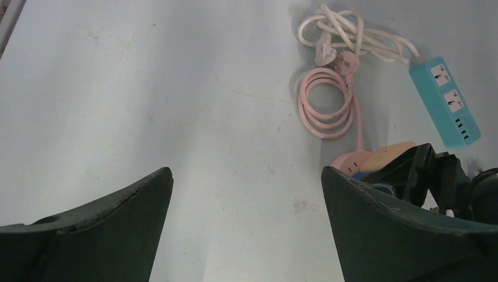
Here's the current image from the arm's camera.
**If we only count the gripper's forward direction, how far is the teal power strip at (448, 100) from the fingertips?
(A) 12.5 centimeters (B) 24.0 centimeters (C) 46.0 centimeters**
(B) 24.0 centimeters

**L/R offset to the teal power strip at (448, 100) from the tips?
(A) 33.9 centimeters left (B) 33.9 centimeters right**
(B) 33.9 centimeters right

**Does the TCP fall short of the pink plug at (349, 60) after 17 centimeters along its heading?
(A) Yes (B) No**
(A) Yes

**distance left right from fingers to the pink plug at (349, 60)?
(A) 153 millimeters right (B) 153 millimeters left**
(A) 153 millimeters right

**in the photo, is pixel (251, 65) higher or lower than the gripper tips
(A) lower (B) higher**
(B) higher

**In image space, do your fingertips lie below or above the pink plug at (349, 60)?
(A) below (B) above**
(A) below

